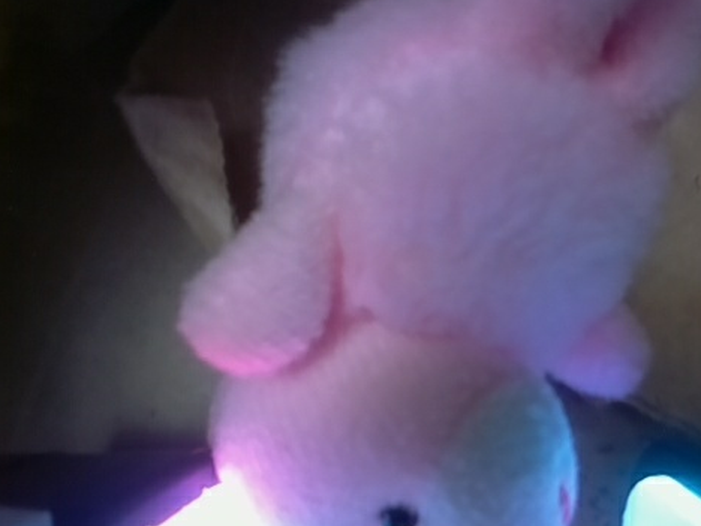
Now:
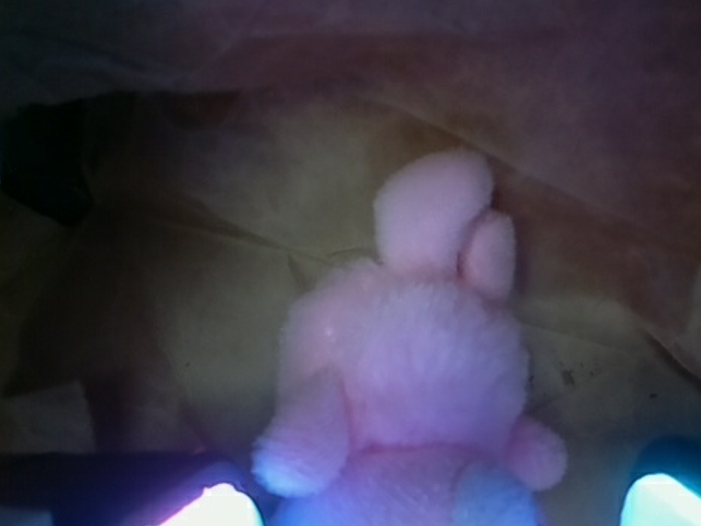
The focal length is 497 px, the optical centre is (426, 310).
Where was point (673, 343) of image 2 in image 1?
out of view
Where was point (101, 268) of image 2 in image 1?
[218, 24]
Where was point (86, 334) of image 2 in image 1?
[204, 85]
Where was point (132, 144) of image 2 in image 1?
out of view
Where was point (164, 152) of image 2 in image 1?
out of view
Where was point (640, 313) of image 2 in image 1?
out of view
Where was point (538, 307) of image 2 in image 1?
out of view
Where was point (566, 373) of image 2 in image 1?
out of view
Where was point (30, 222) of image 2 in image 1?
out of view
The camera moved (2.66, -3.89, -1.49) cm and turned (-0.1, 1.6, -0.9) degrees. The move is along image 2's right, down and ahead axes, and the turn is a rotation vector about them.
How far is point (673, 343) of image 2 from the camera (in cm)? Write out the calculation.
Same point in image 1: out of view, so can't triangulate
Depth ~ 10.1 cm
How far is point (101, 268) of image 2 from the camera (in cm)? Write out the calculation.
Same point in image 1: (218, 24)
Lens distortion: too large to triangulate
Depth ~ 9.1 cm
